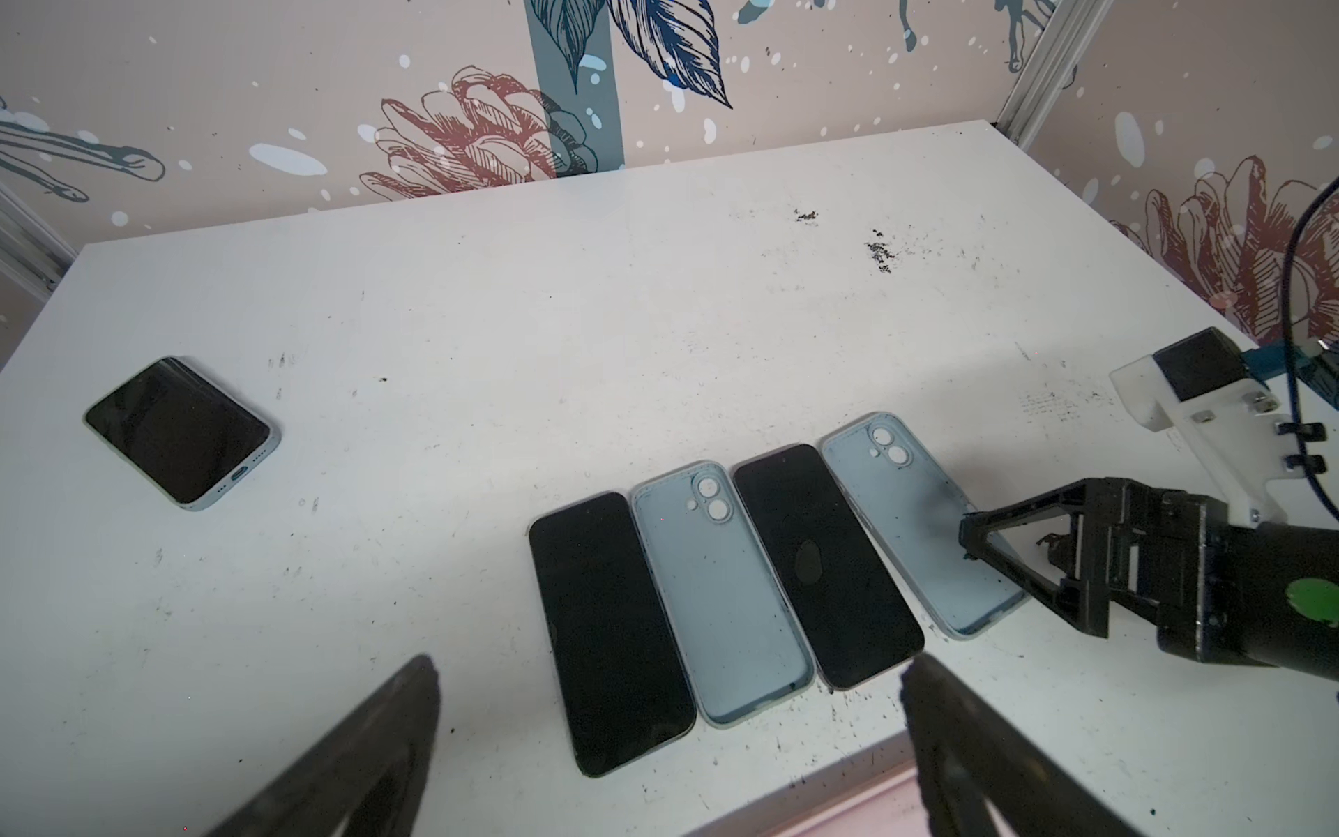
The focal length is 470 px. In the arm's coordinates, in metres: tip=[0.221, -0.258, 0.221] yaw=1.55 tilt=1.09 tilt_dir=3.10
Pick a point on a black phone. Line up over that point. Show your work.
Black phone: at (862, 629)
Where the gripper would land: (651, 741)
Gap right in the image ≈ 0.132 m
Gap up in the image ≈ 0.054 m
Image right, in the arm's axes = (cos(yaw), sin(yaw)) = (cos(1.55), sin(1.55)) = (0.021, 1.000)
Image up, in the arm's axes = (-sin(yaw), cos(yaw)) = (-1.000, 0.021)
Move = gap right * image right + gap up * image up = 0.132 * (0.021, 1.000) + 0.054 * (-1.000, 0.021) = (-0.051, 0.133) m
New position = tip + move = (0.221, -0.258) + (-0.051, 0.133) = (0.170, -0.125) m
Length of the move = sqrt((-0.051)^2 + 0.133^2) = 0.142 m
Lined up before the move (within 0.02 m)? 0.142 >= 0.02, so no
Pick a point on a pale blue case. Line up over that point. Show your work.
Pale blue case: at (741, 646)
Where the gripper would land: (651, 741)
Gap right in the image ≈ 0.056 m
Gap up in the image ≈ 0.045 m
Image right, in the arm's axes = (cos(yaw), sin(yaw)) = (cos(1.55), sin(1.55)) = (0.021, 1.000)
Image up, in the arm's axes = (-sin(yaw), cos(yaw)) = (-1.000, 0.021)
Move = gap right * image right + gap up * image up = 0.056 * (0.021, 1.000) + 0.045 * (-1.000, 0.021) = (-0.044, 0.057) m
New position = tip + move = (0.221, -0.258) + (-0.044, 0.057) = (0.177, -0.201) m
Length of the move = sqrt((-0.044)^2 + 0.057^2) = 0.072 m
Lined up before the move (within 0.02 m)? 0.072 >= 0.02, so no
